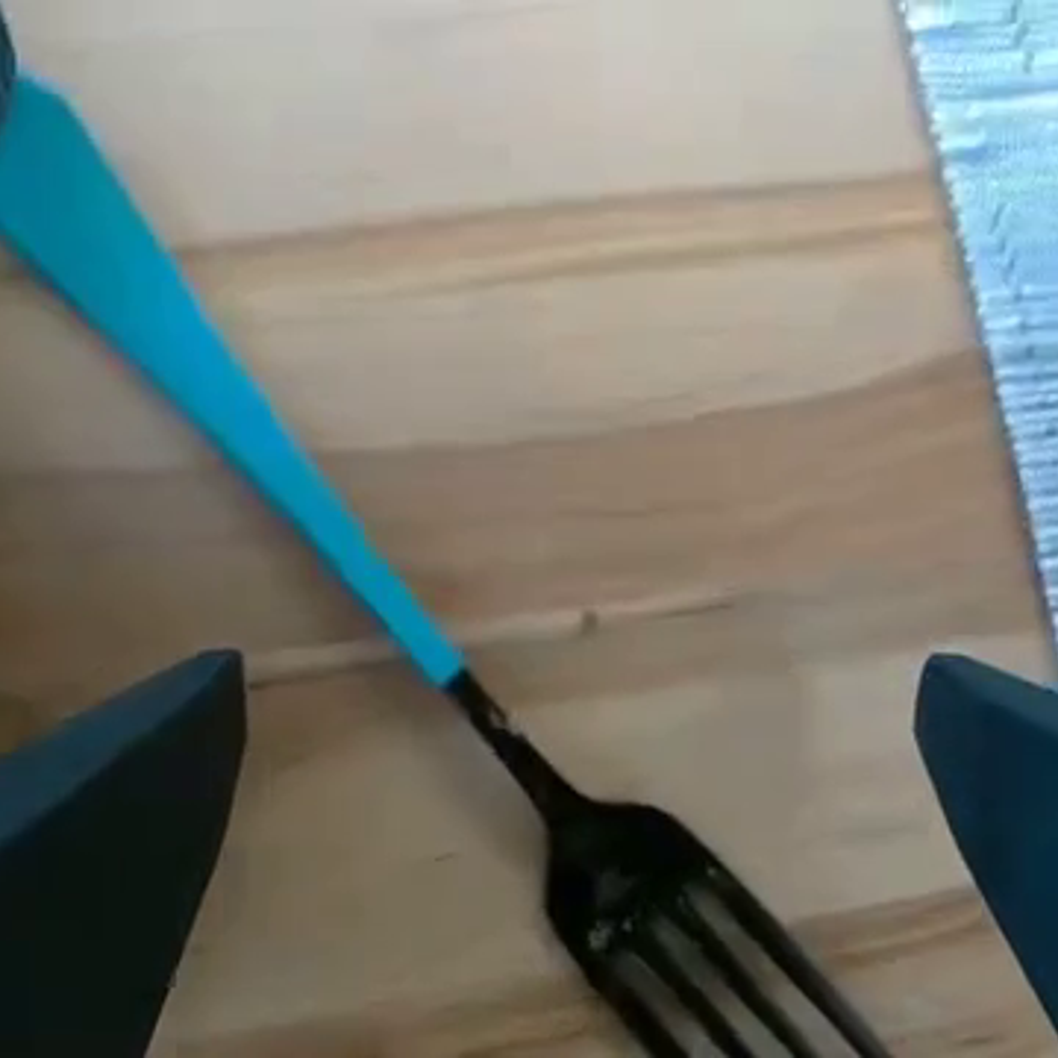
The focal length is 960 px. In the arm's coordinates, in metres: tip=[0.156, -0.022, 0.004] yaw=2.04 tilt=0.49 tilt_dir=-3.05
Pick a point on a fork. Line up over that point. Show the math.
Fork: at (336, 530)
Where the gripper would land: (562, 696)
Offset right in the image ≈ -0.030 m
Offset up in the image ≈ 0.022 m
Image right, in the arm's axes = (cos(yaw), sin(yaw)) = (cos(2.04), sin(2.04)) = (-0.452, 0.892)
Image up, in the arm's axes = (-sin(yaw), cos(yaw)) = (-0.892, -0.452)
Move = offset right * image right + offset up * image up = -0.030 * (-0.452, 0.892) + 0.022 * (-0.892, -0.452) = (-0.006, -0.037) m
Goal = tip + move = (0.156, -0.022) + (-0.006, -0.037) = (0.150, -0.059) m
Distance to move = sqrt((-0.006)^2 + (-0.037)^2) = 0.037 m
Lined up before moving (within 0.02 m)? 0.037 >= 0.02, so no
